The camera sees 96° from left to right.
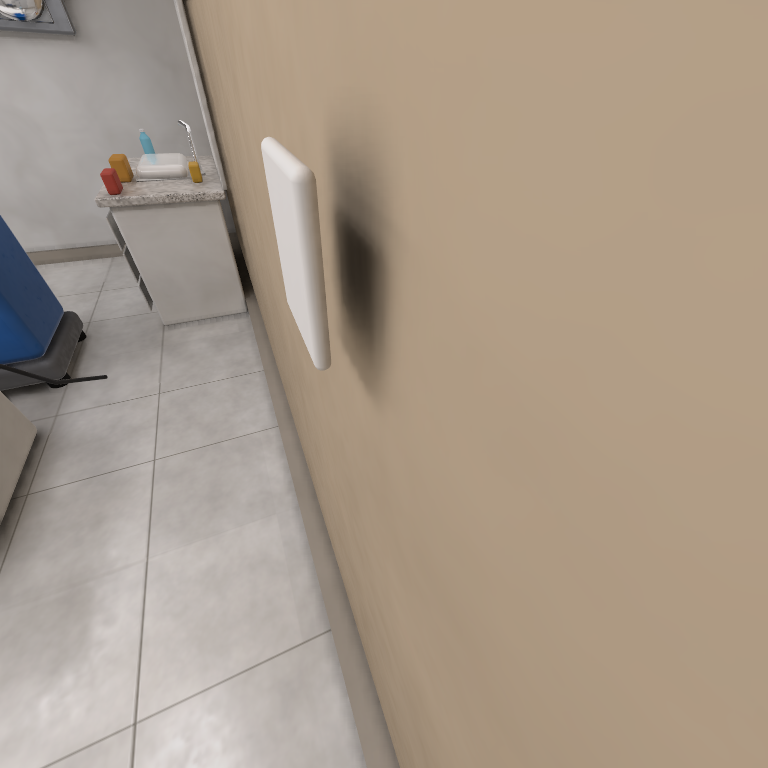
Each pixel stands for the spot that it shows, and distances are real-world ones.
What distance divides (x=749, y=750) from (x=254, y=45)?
602mm

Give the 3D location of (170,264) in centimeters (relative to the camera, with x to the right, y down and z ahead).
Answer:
(-142.1, -79.5, 227.0)

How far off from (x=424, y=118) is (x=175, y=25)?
13.018 feet

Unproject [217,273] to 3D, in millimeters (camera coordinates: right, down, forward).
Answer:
(-1182, -784, 2421)

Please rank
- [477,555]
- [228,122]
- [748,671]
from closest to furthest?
[748,671] → [477,555] → [228,122]

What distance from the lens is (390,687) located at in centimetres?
66.3

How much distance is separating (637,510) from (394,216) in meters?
0.154

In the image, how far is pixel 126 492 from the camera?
1.547 meters

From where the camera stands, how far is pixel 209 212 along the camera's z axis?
7.122 feet

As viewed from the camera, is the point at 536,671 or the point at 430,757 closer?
the point at 536,671

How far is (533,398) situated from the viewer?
0.110 meters

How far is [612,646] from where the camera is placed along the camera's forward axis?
0.343ft

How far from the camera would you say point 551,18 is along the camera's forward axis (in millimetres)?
76

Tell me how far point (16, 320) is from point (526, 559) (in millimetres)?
2568

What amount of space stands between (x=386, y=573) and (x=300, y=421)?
909 mm

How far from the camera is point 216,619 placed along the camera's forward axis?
3.963 feet

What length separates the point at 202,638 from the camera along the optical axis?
3.828 ft

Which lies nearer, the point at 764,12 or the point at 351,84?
the point at 764,12

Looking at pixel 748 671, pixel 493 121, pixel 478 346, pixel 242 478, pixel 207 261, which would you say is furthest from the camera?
pixel 207 261

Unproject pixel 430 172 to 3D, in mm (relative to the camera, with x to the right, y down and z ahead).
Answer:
(18, -82, 133)

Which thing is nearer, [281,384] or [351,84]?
[351,84]

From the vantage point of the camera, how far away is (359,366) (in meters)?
0.300

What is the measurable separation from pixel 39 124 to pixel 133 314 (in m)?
1.671
